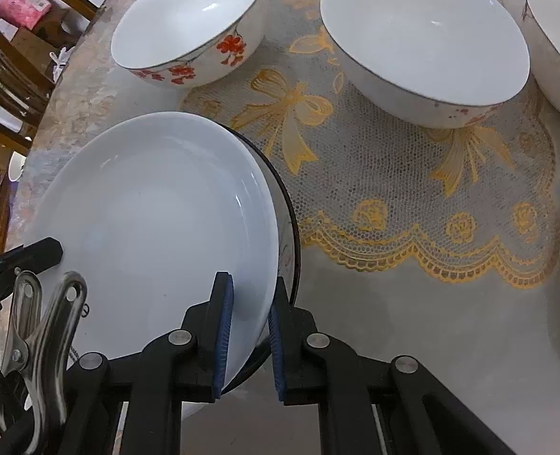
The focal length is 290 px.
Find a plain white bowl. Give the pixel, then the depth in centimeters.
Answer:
[424,37], 14.5 centimeters

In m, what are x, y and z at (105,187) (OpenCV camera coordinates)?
(-0.112, -0.025, 0.162)

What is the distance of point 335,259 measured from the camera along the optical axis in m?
0.167

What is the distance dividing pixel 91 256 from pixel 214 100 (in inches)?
5.73

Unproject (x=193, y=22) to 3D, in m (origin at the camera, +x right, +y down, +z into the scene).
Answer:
(-0.072, -0.178, 0.199)

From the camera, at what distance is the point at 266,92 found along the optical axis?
19.6cm

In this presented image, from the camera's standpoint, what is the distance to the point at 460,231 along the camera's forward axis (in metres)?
0.152

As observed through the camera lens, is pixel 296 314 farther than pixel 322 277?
No

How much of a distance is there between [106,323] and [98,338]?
1.1 centimetres

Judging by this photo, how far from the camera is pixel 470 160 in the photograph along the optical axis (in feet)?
0.513

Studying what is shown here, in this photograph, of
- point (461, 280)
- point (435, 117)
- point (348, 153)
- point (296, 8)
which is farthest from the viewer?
point (296, 8)

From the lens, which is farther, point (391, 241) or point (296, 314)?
point (391, 241)

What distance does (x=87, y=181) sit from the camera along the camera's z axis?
16.2 cm

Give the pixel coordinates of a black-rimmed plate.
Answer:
(290, 240)

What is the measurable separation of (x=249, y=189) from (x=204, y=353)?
7.5 cm

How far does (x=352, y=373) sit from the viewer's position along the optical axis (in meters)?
0.069

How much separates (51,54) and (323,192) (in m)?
1.525

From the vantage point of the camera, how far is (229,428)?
16.2 centimetres

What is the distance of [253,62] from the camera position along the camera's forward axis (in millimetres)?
204
